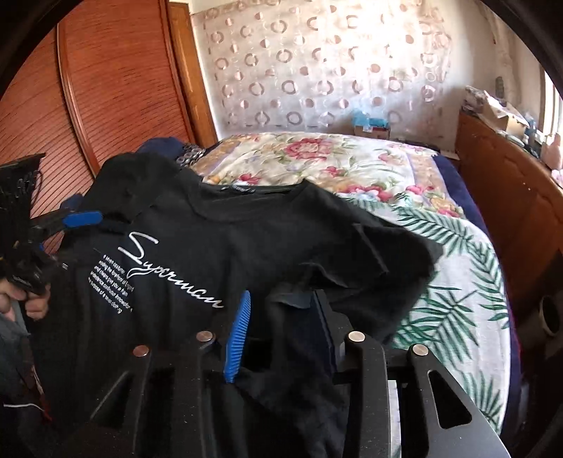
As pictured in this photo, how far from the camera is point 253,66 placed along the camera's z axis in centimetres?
157.5

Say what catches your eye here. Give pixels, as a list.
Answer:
- T-shirt (197,254)

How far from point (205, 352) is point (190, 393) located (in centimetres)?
2.0

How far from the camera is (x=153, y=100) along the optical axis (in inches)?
31.47

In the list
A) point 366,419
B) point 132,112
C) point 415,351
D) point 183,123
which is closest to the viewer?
point 366,419

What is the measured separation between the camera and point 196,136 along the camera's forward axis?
118.8cm

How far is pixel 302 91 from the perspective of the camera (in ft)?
5.410

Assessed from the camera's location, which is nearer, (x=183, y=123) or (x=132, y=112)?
(x=132, y=112)

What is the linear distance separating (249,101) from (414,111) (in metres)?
1.569

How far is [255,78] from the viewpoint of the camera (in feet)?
5.450

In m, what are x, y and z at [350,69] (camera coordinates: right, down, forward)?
(0.602, -1.453, 1.375)

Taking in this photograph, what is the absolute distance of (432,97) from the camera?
1.238 meters

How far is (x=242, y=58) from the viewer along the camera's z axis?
1529 mm

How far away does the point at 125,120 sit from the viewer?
0.687 metres

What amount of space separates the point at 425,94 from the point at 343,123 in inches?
33.78

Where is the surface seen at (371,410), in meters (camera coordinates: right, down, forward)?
(0.024, 0.044, 0.040)

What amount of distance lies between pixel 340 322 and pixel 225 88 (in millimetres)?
2405

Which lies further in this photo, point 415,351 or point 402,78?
point 402,78
